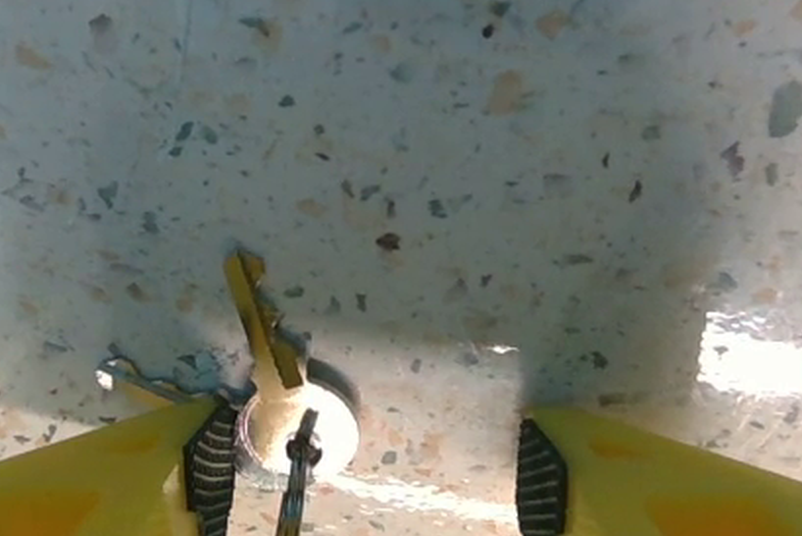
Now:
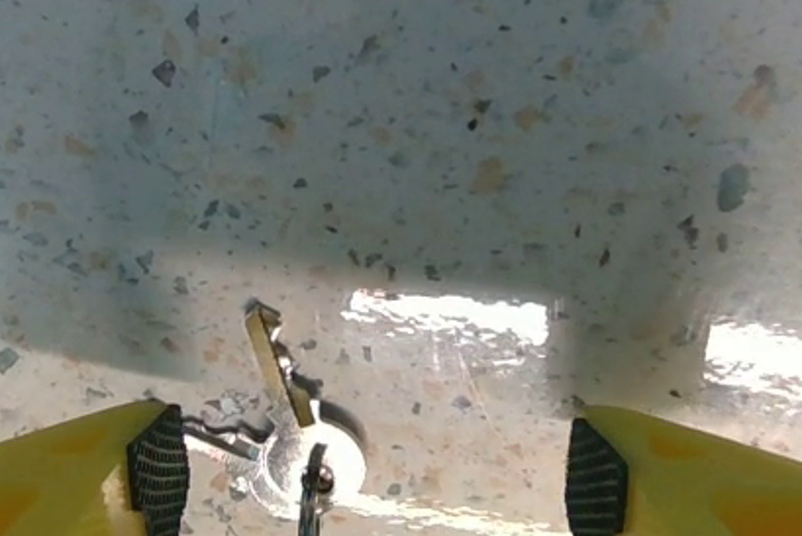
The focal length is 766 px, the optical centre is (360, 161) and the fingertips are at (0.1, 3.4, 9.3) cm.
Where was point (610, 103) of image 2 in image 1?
[649, 5]
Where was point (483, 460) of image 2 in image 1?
[489, 425]
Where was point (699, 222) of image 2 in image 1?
[745, 150]
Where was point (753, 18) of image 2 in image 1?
out of view
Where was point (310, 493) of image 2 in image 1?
[300, 465]
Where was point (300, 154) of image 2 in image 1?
[288, 66]
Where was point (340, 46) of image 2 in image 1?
out of view
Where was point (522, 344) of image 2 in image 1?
[538, 292]
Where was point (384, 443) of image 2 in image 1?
[379, 405]
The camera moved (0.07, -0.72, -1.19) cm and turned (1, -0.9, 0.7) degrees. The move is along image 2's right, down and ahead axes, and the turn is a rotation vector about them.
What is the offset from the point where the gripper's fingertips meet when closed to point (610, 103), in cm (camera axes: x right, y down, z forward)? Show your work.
Same point in image 1: (649, 5)
Lens distortion: small
Corrected for the turn = (649, 5) rotated by (-1, 0.9, -0.7) degrees = (660, 14)
Disparity in y = 14 − 103 = -89 px
Pixels from centre = 14 − 161 = -147 px
Depth = (focal length × move down − pixels from centre × move ahead) / disparity = (766 × (-0.72) − (-147) × (-1.19)) / (-89) = (-551.52 − 174.93) / (-89) = -726.45 / (-89) = 8.2 cm
Right of the camera = (x − centre x) × depth / focal length = (610 − 360) × 8.2 / 766 = 2.7 cm
Down from the camera = (y − centre y) × depth / focal length = (103 − 161) × 8.2 / 766 = -0.6 cm
From the fingertips = (right, down, depth) − fingertips = (2.7, -0.6, 8.2) − (0.1, 3.4, 9.3) = (2.6, -4.0, -1.1) cm
Between the fingers? no
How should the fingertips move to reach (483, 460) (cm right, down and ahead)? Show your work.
Same point in image 1: (489, 425)
Lens distortion: small
Corrected for the turn = (489, 425) rotated by (-1, 0.9, -0.7) degrees = (506, 439)
Disparity in x = 506 − 483 = 23 px
Pixels from centre = 506 − 360 = 146 px
Depth = (focal length × move right − pixels from centre × move ahead) / disparity = (766 × 0.07 − 146 × (-1.19)) / 23 = (53.62 − (-173.74)) / 23 = 227.36 / 23 = 9.9 cm
Right of the camera = (x − centre x) × depth / focal length = (483 − 360) × 9.9 / 766 = 1.6 cm
Down from the camera = (y − centre y) × depth / focal length = (460 − 161) × 9.9 / 766 = 3.9 cm
From the fingertips = (right, down, depth) − fingertips = (1.6, 3.9, 9.9) − (0.1, 3.4, 9.3) = (1.5, 0.5, 0.6) cm
Between the fingers? yes
